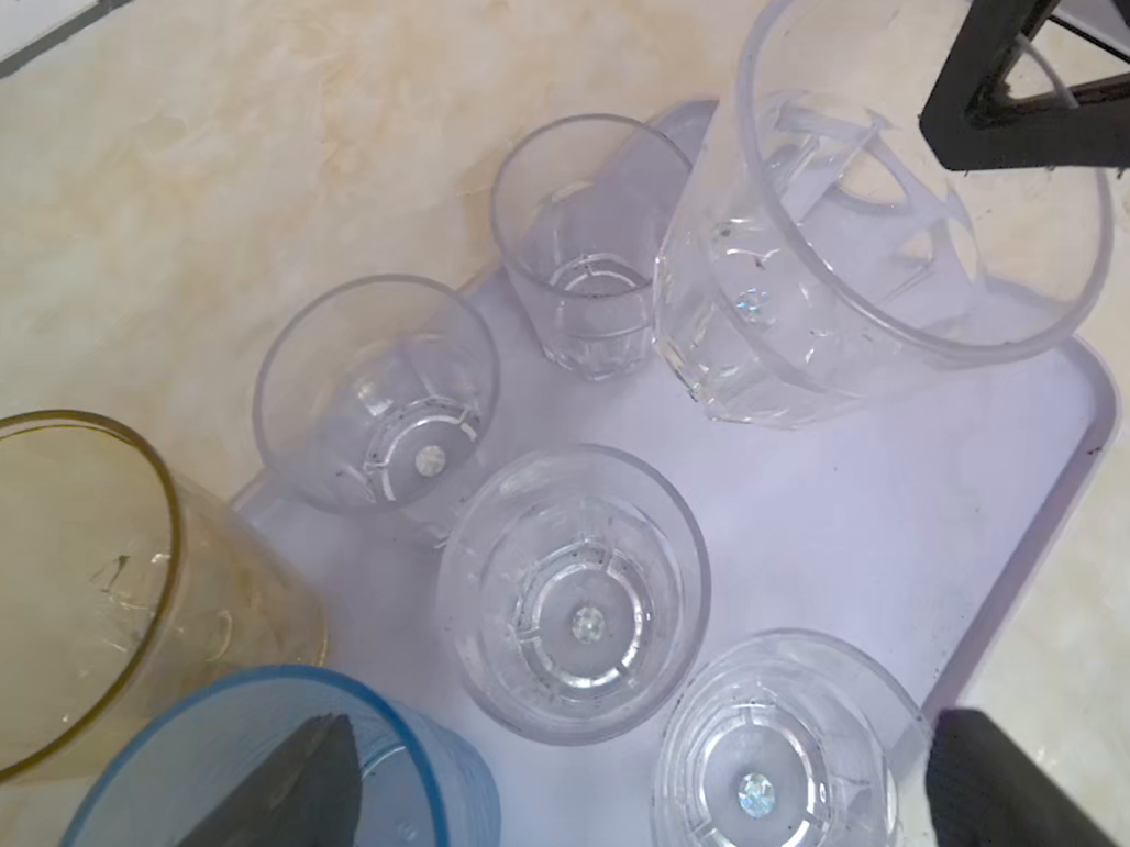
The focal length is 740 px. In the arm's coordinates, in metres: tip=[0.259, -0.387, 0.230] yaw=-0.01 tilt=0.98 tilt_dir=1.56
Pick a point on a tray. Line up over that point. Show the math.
Tray: at (993, 489)
Going straight down, the gripper lands at: (629, 777)
Error right in the image: about 0.164 m
Error up in the image: about 0.104 m
Image right, in the arm's axes = (cos(yaw), sin(yaw)) = (cos(-0.01), sin(-0.01)) = (1.000, -0.010)
Image up, in the arm's axes = (-sin(yaw), cos(yaw)) = (0.010, 1.000)
Move = error right * image right + error up * image up = 0.164 * (1.000, -0.010) + 0.104 * (0.010, 1.000) = (0.165, 0.102) m
Goal = tip + move = (0.259, -0.387) + (0.165, 0.102) = (0.424, -0.285) m
Length of the move = sqrt(0.165^2 + 0.102^2) = 0.194 m
Lined up before the move (within 0.02 m)? 0.194 >= 0.02, so no
